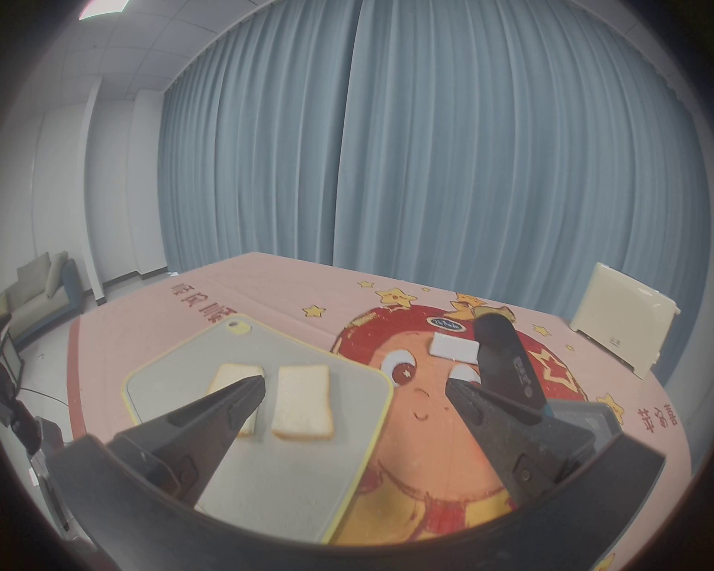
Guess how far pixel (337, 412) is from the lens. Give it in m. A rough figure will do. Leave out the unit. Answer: 0.15
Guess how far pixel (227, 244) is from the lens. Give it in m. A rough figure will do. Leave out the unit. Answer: 1.46
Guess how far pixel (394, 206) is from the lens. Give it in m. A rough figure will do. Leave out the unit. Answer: 0.90
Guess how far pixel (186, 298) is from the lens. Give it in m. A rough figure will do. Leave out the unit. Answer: 0.31
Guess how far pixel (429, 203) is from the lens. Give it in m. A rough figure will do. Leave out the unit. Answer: 0.81
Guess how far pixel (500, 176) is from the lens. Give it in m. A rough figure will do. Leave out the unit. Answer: 0.65
